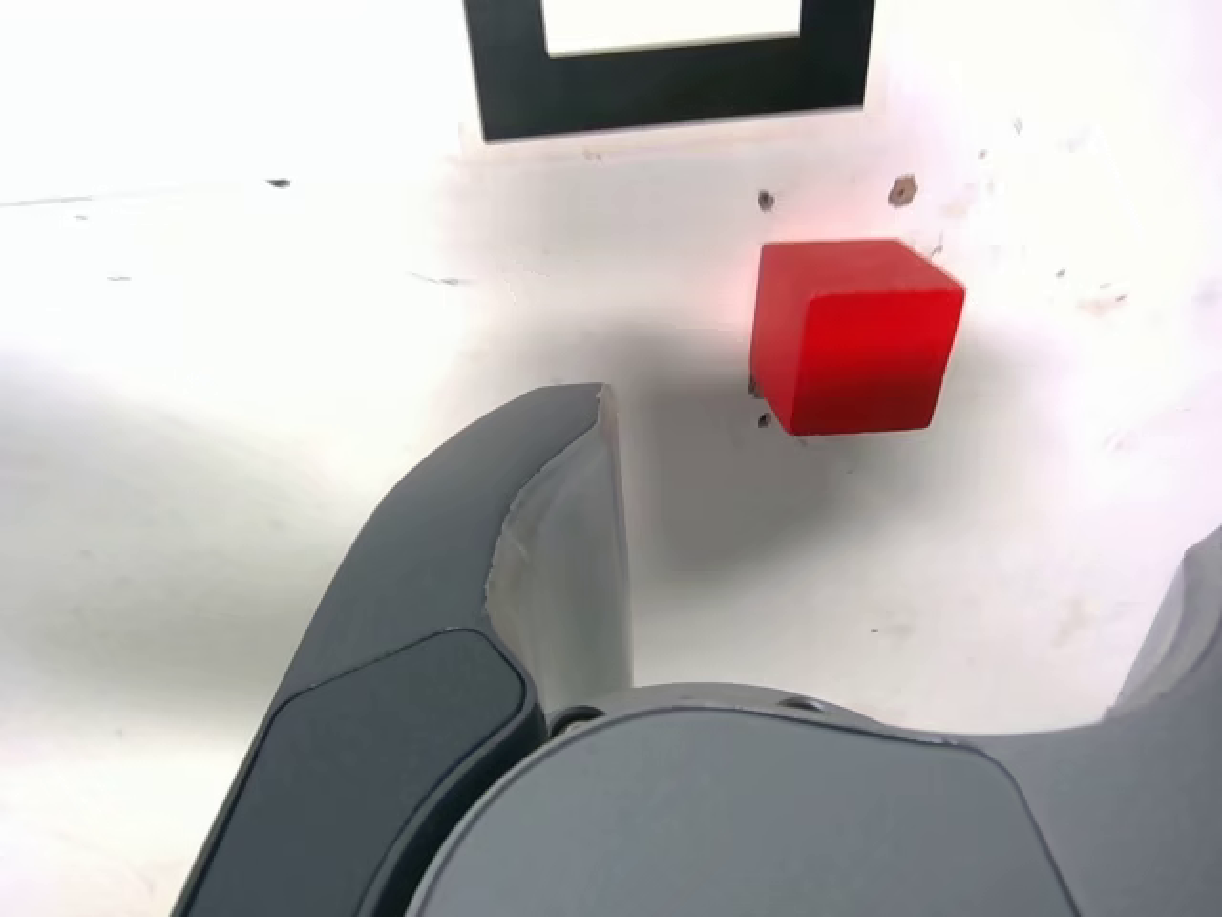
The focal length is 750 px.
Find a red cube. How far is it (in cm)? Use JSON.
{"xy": [854, 316], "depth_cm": 17.9}
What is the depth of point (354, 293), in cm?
20.4
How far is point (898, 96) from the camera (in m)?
0.189
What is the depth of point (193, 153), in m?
0.181
